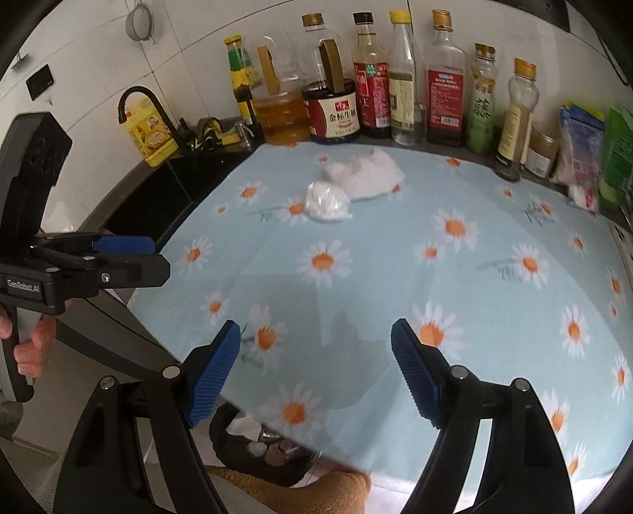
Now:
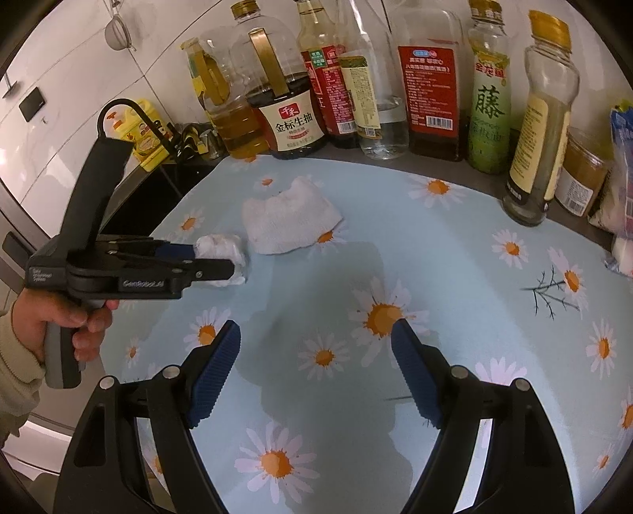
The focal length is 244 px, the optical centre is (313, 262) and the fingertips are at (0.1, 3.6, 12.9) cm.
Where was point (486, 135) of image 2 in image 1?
[479, 129]
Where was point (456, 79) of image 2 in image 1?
[462, 94]
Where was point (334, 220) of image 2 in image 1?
[401, 177]
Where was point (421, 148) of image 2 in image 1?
[434, 138]
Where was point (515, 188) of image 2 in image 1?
[502, 158]
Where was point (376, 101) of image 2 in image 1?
[413, 104]
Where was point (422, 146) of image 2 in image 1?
[435, 137]
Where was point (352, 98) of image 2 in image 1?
[395, 101]
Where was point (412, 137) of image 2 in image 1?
[429, 131]
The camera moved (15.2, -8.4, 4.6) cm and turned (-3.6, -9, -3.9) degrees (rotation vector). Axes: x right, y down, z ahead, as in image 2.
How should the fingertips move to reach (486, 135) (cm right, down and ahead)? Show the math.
Match in image 1: (479, 129)
Lens distortion: too large to triangulate
Depth by eye ~ 18.4 cm
Right of the camera ~ 18.4 cm
Down from the camera ~ -13.5 cm
Offset = (right, down, depth) - fingertips = (18.4, -13.5, 18.4) - (0.1, 3.6, 12.9) = (18.3, -17.1, 5.5) cm
Would the fingertips close on that exact spot? no
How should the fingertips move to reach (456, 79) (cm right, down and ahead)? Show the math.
Match in image 1: (462, 94)
Lens distortion: too large to triangulate
Depth by eye ~ 15.7 cm
Right of the camera ~ 14.1 cm
Down from the camera ~ -18.1 cm
Offset = (right, down, depth) - fingertips = (14.1, -18.1, 15.7) - (0.1, 3.6, 12.9) = (14.0, -21.7, 2.8) cm
Would the fingertips close on that exact spot? no
